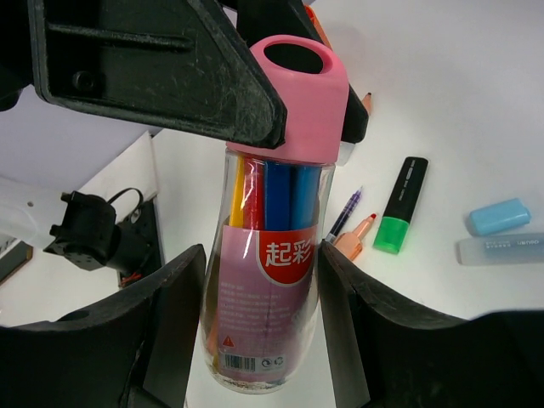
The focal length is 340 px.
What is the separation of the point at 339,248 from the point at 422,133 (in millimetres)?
155

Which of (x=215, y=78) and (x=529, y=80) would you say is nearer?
(x=215, y=78)

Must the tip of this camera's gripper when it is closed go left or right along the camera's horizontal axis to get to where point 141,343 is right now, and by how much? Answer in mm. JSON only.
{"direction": "left", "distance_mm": 25}

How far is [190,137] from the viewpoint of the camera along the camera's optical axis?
0.601m

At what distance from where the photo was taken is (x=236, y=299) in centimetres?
11.9

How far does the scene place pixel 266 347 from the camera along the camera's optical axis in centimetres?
12.2

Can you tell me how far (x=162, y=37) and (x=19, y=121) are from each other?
26.63 inches

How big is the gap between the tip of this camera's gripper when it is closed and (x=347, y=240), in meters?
0.212

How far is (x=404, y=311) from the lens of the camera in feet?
0.242

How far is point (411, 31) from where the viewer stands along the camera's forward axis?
1.404 ft

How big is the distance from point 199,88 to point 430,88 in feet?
1.185

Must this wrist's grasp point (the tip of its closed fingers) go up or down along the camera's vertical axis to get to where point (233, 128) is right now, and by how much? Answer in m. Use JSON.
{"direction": "up", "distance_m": 0.040}

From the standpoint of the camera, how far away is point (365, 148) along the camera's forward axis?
0.392 metres

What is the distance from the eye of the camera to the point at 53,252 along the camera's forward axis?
0.426 metres

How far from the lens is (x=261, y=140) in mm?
88

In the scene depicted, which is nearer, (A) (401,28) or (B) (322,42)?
(B) (322,42)

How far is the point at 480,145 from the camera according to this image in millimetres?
323

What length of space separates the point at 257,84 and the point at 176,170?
52.5 cm

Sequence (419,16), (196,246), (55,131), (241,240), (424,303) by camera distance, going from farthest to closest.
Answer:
(55,131) → (419,16) → (424,303) → (196,246) → (241,240)

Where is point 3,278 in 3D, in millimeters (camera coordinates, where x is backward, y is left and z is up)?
(-765, 621, -165)

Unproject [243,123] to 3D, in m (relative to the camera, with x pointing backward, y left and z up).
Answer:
(-0.090, 0.008, 0.022)

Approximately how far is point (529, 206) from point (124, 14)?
32.2 cm

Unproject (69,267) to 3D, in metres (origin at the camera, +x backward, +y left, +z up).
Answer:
(-0.639, 0.392, -0.117)

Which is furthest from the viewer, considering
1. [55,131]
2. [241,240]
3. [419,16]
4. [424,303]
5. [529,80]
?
[55,131]

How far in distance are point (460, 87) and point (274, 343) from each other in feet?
1.174

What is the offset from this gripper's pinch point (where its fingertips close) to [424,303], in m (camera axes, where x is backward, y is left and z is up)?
(-0.144, -0.138, -0.066)
